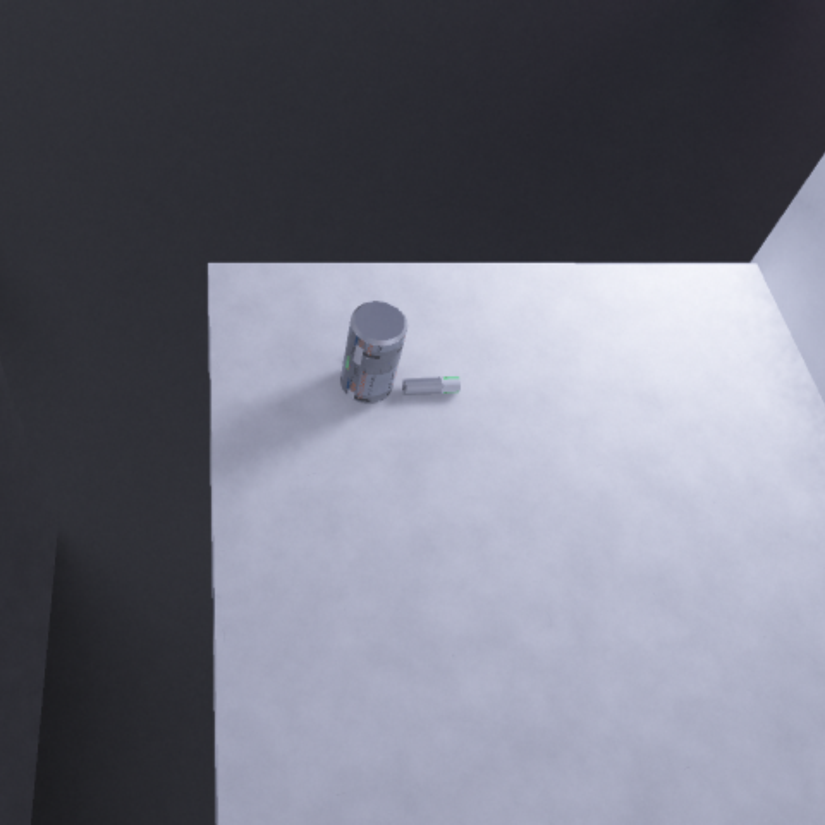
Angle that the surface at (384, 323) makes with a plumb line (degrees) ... 90
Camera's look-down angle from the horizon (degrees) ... 54
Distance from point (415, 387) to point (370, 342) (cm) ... 12
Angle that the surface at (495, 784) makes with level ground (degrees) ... 0
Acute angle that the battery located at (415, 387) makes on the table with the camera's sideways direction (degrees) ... 11
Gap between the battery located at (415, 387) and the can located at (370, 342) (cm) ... 1
